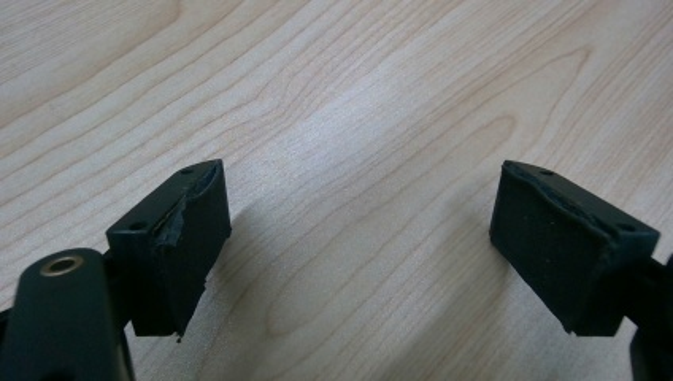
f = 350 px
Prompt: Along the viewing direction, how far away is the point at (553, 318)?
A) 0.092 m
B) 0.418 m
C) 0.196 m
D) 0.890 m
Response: A) 0.092 m

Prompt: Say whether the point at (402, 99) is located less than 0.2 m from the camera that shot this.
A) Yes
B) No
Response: A) Yes

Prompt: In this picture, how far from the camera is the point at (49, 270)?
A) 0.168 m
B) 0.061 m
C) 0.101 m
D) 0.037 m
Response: B) 0.061 m

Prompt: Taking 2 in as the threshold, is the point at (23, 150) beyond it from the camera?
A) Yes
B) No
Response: A) Yes

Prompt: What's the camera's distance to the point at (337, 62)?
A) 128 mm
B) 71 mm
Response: A) 128 mm

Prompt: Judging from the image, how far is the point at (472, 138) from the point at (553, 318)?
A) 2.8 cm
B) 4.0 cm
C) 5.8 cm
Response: C) 5.8 cm

